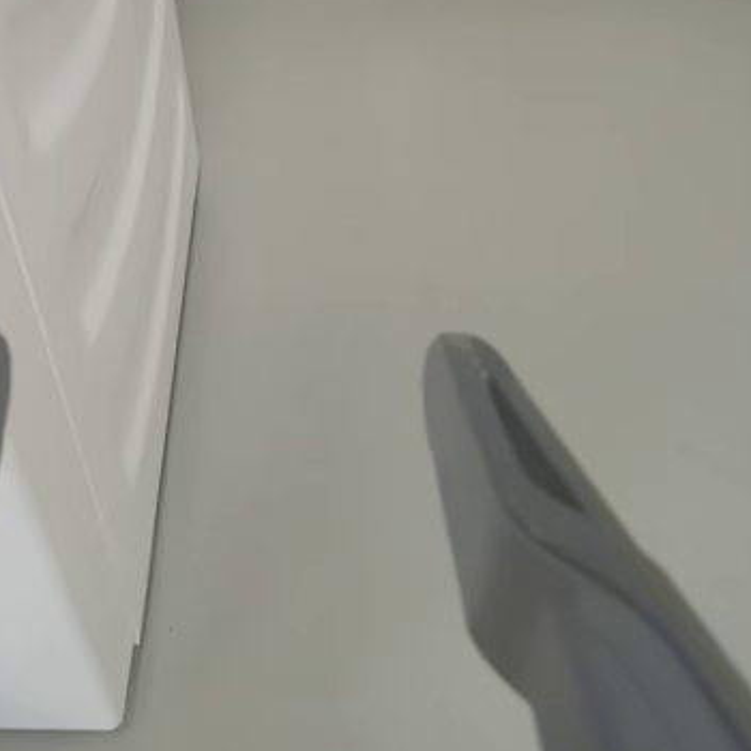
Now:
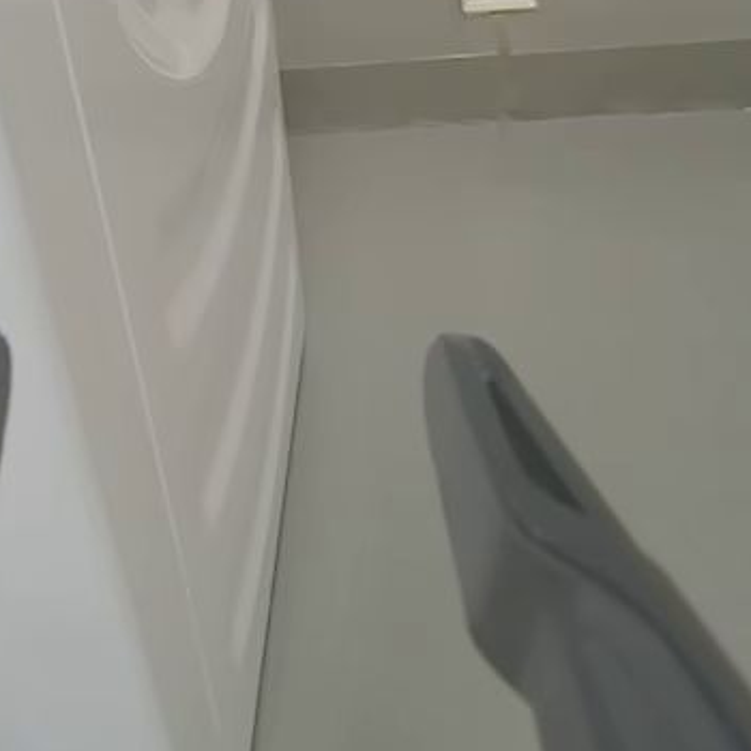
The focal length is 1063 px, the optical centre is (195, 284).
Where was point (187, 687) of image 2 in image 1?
[71, 502]
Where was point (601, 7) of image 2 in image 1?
out of view
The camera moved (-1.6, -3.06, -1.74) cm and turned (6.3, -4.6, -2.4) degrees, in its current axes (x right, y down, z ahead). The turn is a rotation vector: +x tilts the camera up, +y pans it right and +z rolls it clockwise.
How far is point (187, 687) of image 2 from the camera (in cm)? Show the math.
In image 1: (71, 502)
Lens distortion: small
Corrected for the turn = (71, 502) rotated by (-6.3, 4.6, 2.4) degrees = (143, 621)
Parallax in y = 621 - 687 = -66 px
Pixels from centre = 621 - 284 = 337 px
Depth = (focal length × move down - pixels from centre × move ahead) / parallax = (1063 × (-3.06) - 337 × (-1.74)) / (-66) = (-3252.78 - (-586.38)) / (-66) = -2666.4 / (-66) = 40.4 cm
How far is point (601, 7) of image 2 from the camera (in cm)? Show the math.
In image 1: out of view, so can't triangulate
Depth by eye ≈ 105.6 cm
